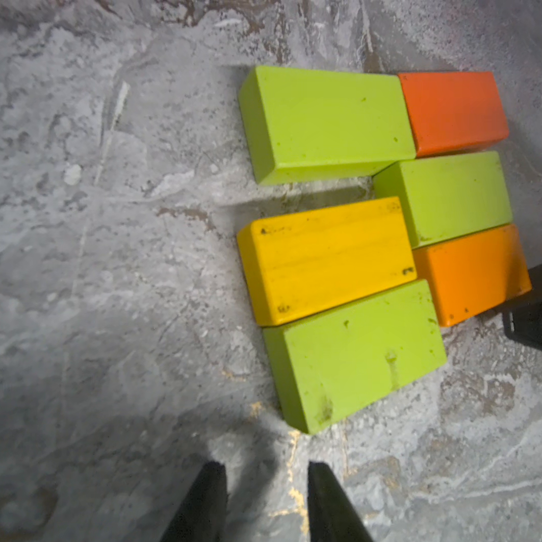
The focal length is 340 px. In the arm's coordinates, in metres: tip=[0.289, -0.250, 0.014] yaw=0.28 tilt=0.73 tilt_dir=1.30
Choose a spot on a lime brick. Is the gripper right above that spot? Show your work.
Lime brick: at (453, 194)
Spot straight below the gripper: (257, 474)
Offset right in the picture ~ 0.070 m
Offset up in the picture ~ 0.086 m
Picture right, in the arm's axes = (cos(yaw), sin(yaw)) = (cos(0.28), sin(0.28)) = (0.961, 0.276)
Picture up, in the arm's axes = (-sin(yaw), cos(yaw)) = (-0.276, 0.961)
Move = offset right * picture right + offset up * picture up = 0.070 * (0.961, 0.276) + 0.086 * (-0.276, 0.961) = (0.044, 0.102) m
Target = tip + move = (0.289, -0.250) + (0.044, 0.102) = (0.333, -0.148) m
Length of the move = sqrt(0.044**2 + 0.102**2) = 0.111 m
Lined up (within 0.02 m)? 0.111 >= 0.02, so no
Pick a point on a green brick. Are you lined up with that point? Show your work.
Green brick: at (351, 353)
Spot straight below the gripper: (257, 474)
Offset right in the picture ~ 0.023 m
Offset up in the picture ~ 0.033 m
Picture right, in the arm's axes = (cos(yaw), sin(yaw)) = (cos(0.28), sin(0.28)) = (0.961, 0.276)
Picture up, in the arm's axes = (-sin(yaw), cos(yaw)) = (-0.276, 0.961)
Move = offset right * picture right + offset up * picture up = 0.023 * (0.961, 0.276) + 0.033 * (-0.276, 0.961) = (0.013, 0.038) m
Target = tip + move = (0.289, -0.250) + (0.013, 0.038) = (0.302, -0.212) m
Length of the move = sqrt(0.013**2 + 0.038**2) = 0.040 m
Lined up (within 0.02 m)? 0.040 >= 0.02, so no
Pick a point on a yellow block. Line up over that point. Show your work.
Yellow block: at (323, 258)
Spot straight below the gripper: (257, 474)
Offset right in the picture ~ 0.015 m
Offset up in the picture ~ 0.059 m
Picture right, in the arm's axes = (cos(yaw), sin(yaw)) = (cos(0.28), sin(0.28)) = (0.961, 0.276)
Picture up, in the arm's axes = (-sin(yaw), cos(yaw)) = (-0.276, 0.961)
Move = offset right * picture right + offset up * picture up = 0.015 * (0.961, 0.276) + 0.059 * (-0.276, 0.961) = (-0.002, 0.061) m
Target = tip + move = (0.289, -0.250) + (-0.002, 0.061) = (0.287, -0.189) m
Length of the move = sqrt((-0.002)**2 + 0.061**2) = 0.061 m
Lined up before moving (within 0.02 m)? 0.061 >= 0.02, so no
